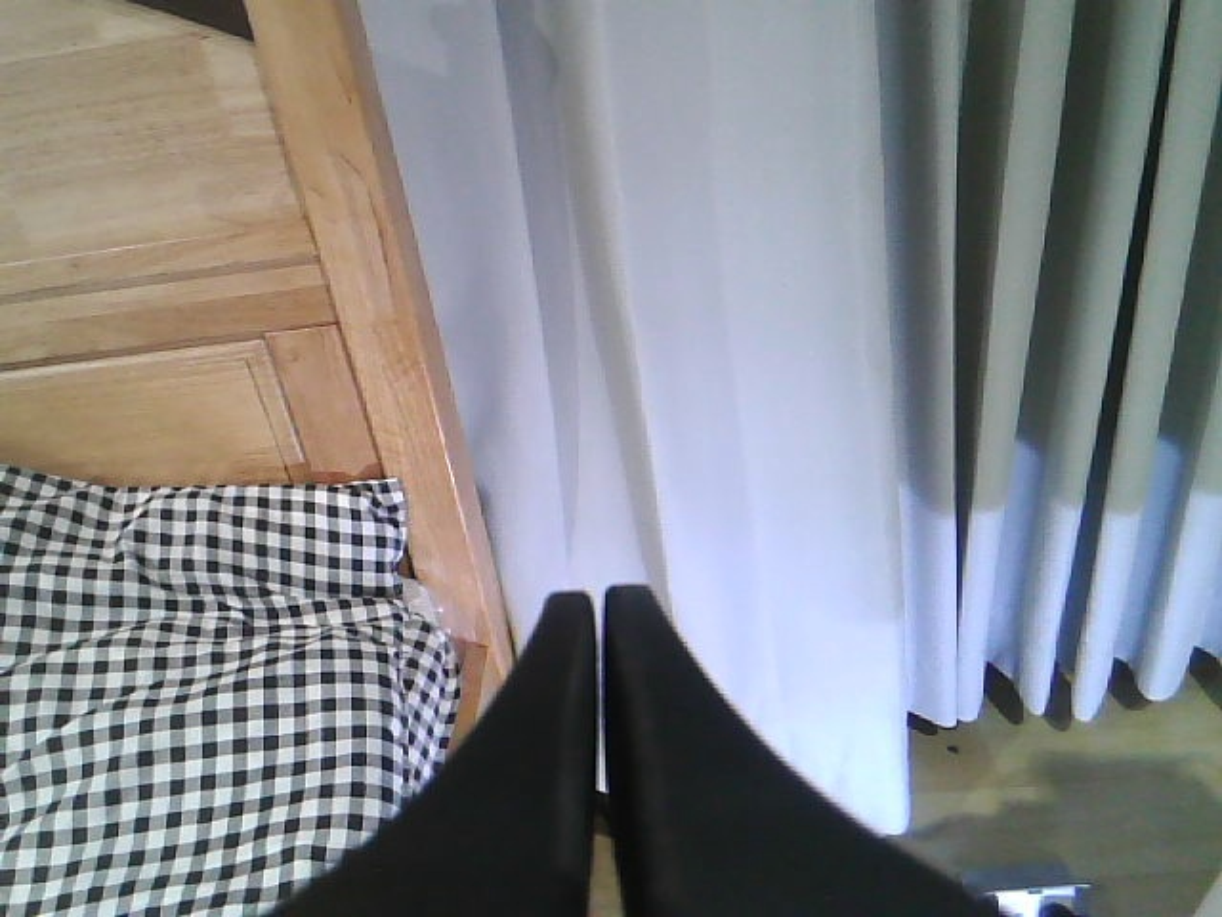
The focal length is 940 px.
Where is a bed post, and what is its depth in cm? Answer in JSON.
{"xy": [312, 46], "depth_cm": 66.7}
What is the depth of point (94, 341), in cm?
78.2
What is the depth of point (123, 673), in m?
0.704
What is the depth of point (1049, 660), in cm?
118.3
